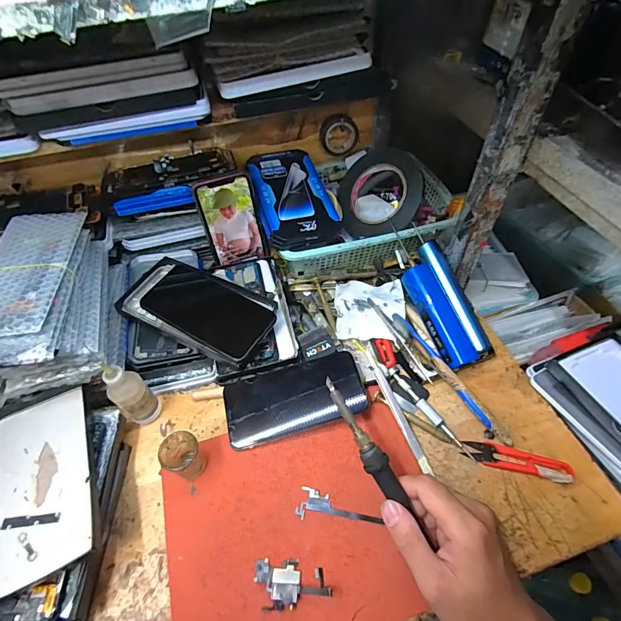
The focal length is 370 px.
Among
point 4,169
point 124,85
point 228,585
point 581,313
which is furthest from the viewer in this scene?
point 581,313

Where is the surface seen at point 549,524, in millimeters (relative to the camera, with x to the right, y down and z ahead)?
(222, 199, 344)

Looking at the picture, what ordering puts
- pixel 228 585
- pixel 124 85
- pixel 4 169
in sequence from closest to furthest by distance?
pixel 228 585
pixel 124 85
pixel 4 169

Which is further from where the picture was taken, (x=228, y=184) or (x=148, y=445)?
(x=228, y=184)

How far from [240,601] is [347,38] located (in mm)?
557

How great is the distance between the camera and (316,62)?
1.329ft

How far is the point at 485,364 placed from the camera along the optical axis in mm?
450

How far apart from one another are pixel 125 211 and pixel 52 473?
30.0 centimetres

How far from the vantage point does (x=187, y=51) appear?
367 millimetres

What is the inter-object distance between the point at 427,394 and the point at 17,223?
506mm

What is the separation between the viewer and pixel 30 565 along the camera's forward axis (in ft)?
0.982

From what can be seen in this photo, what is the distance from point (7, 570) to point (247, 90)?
497 mm

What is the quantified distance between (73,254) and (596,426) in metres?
0.578

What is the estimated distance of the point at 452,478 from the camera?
0.374m

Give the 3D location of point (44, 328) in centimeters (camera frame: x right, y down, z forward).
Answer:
(-24.2, 1.7, 33.7)

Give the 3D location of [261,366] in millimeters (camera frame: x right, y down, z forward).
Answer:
(-58, 66, 435)

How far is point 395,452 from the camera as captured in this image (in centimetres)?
38.8

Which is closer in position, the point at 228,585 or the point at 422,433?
the point at 228,585

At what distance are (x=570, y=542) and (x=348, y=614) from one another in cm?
20.9

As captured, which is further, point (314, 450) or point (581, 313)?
point (581, 313)

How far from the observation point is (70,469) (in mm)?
344

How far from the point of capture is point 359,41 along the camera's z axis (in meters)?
0.409

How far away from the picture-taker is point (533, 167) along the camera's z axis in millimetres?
356
